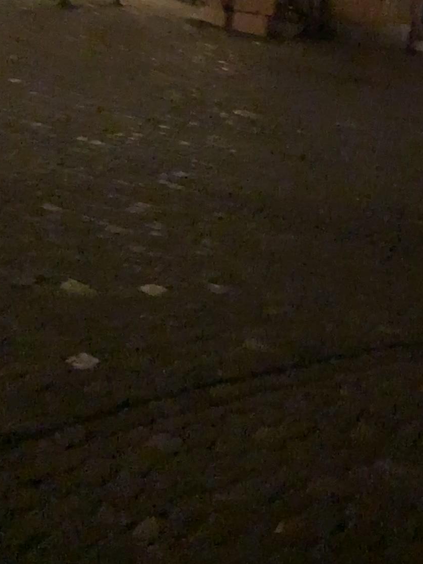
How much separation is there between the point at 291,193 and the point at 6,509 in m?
3.02

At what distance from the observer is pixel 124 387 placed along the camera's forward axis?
8.47 ft

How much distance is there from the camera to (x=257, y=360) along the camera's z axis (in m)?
2.85

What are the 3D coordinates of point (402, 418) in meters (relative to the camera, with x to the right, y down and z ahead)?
(0.61, 0.44, 2.61)

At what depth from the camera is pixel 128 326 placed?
2938 millimetres

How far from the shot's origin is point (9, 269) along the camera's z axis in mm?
3226

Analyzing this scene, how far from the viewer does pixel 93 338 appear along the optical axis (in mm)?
2834

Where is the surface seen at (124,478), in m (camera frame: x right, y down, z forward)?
(-0.23, 0.52, 2.18)

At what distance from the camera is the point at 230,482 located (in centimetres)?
221

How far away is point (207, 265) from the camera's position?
3534mm

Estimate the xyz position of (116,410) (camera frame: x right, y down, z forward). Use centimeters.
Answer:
(-29, 38, 246)

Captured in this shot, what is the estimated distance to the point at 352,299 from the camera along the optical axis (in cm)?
343

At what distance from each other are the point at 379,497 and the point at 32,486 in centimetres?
91

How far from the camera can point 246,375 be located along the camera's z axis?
2.74 metres
